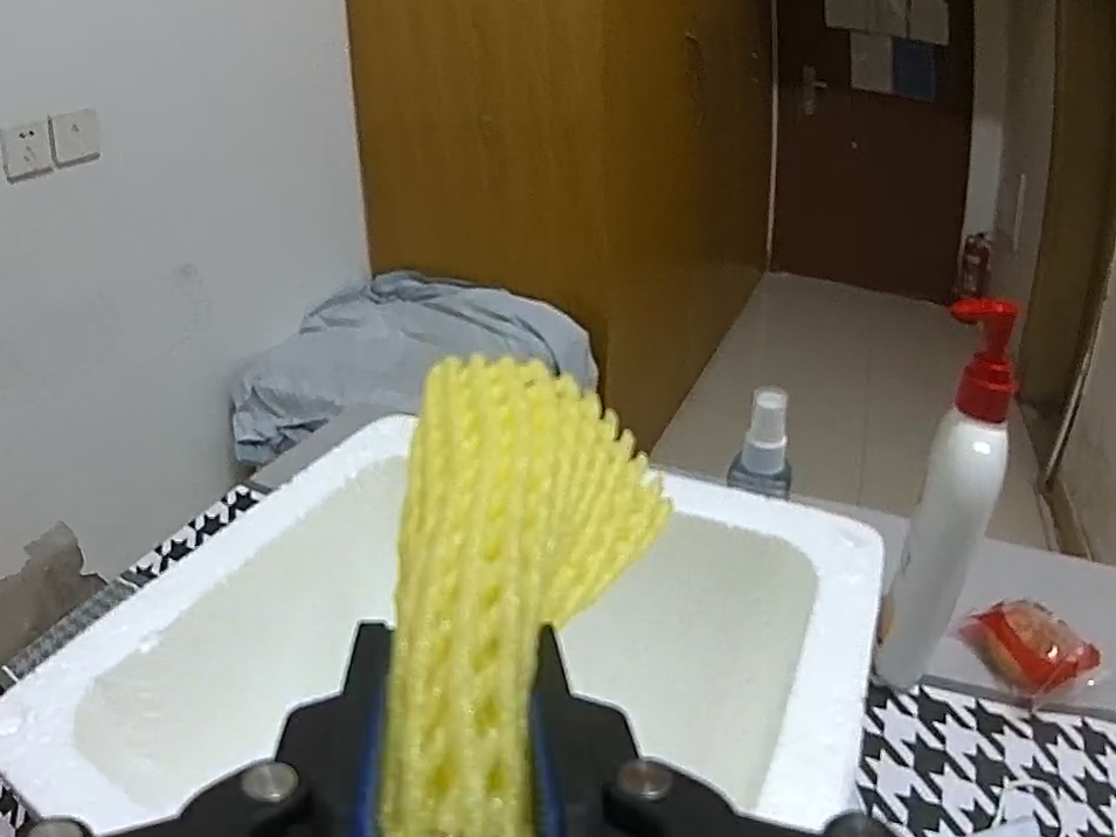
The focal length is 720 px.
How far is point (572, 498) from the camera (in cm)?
13.1
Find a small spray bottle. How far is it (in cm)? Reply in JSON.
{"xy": [760, 449], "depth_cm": 33.8}
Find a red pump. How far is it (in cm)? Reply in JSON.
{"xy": [950, 531], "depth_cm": 26.6}
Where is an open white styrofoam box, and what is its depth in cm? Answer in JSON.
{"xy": [44, 718], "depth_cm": 13.8}
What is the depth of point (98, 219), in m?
1.030
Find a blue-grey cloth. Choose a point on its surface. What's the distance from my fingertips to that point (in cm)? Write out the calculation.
Where the fingertips would meet: at (460, 657), depth ≈ 12.9 cm
Blue-grey cloth: at (407, 355), depth ≈ 133.5 cm
Ahead = object depth - fingertip depth = 133.5 - 12.9 = 120.6 cm
Right of the fingertips ≈ -8.9 cm
Down from the fingertips ≈ -23.2 cm
Straight-line distance = √(ahead² + right² + down²) = √(120.6² + (-8.9)² + (-23.2)²) = 123.1 cm
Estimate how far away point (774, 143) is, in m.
3.192
